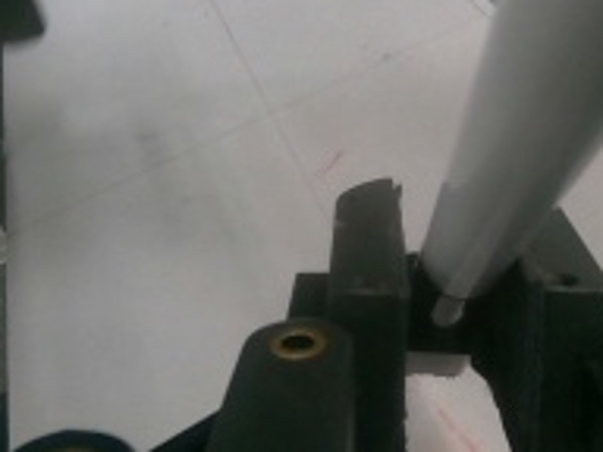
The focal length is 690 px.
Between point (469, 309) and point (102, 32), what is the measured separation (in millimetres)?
298

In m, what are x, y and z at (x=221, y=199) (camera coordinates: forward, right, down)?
(0.242, -0.027, -0.010)

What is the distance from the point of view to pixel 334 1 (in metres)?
0.299

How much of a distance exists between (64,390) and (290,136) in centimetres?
11.2

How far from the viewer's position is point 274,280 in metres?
0.211

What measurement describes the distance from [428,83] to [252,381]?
0.199 meters

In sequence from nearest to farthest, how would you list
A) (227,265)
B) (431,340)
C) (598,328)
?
(598,328) < (431,340) < (227,265)

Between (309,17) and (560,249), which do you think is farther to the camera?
(309,17)

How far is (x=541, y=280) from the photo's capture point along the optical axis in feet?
0.241

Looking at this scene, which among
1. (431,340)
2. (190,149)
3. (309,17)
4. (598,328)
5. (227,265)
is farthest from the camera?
(309,17)

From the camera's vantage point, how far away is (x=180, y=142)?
0.269m

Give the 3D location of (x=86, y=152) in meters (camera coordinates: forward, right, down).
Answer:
(0.284, -0.085, -0.030)

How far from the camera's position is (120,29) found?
0.340 meters

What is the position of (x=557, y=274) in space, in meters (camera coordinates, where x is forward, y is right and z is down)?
(0.075, 0.029, 0.006)

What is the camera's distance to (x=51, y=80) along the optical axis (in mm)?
328

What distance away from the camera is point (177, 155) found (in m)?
0.266

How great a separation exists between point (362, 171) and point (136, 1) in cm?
18.8

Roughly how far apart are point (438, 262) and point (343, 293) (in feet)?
0.046

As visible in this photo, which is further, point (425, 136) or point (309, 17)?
point (309, 17)

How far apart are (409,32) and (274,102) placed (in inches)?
2.40

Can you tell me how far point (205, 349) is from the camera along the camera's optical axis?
204 millimetres

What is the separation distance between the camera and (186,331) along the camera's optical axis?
0.211 m
